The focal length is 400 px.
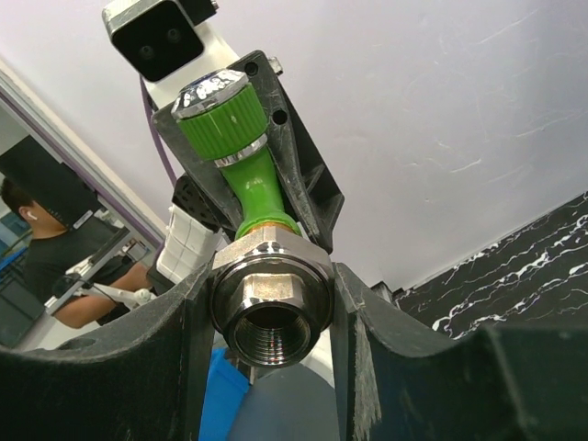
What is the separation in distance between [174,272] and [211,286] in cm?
41.2

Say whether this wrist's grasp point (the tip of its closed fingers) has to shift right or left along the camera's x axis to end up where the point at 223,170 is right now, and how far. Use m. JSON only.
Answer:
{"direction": "left", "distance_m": 0.026}

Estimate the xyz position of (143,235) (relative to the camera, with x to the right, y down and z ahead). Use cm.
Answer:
(-28.7, 2.9, 75.9)

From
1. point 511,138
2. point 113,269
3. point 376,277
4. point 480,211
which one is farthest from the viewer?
point 113,269

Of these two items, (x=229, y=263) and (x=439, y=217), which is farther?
(x=439, y=217)

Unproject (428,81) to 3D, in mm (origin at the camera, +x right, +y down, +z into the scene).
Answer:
(229, -237, 678)

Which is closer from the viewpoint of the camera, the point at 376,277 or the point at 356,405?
the point at 356,405

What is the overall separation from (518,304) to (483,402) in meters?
0.687

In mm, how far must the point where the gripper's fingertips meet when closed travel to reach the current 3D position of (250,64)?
130

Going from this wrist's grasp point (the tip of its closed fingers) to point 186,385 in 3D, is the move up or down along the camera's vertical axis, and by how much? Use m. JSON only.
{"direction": "down", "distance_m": 0.023}

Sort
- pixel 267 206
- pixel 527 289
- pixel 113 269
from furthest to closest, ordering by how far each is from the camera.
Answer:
pixel 113 269, pixel 527 289, pixel 267 206

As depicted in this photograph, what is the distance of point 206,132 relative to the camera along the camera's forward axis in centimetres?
17.4

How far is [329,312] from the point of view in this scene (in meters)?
0.124

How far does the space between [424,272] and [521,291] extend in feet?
0.728

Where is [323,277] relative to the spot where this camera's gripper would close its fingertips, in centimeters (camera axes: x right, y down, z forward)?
(1.7, -0.2, -2.7)

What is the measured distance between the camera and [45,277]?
4.115ft

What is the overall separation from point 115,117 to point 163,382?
2.350 feet

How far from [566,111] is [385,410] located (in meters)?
0.821

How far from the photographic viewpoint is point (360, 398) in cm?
8.6

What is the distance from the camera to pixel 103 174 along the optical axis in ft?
2.350

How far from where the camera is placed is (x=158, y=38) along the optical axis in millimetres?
218

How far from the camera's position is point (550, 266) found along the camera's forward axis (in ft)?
2.102

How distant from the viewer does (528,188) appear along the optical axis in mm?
769

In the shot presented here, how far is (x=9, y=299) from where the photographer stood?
2.198m

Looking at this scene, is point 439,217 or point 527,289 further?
point 439,217

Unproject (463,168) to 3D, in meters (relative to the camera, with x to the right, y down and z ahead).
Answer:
(0.319, -0.098, 0.749)

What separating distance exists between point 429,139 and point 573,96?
25.3 centimetres
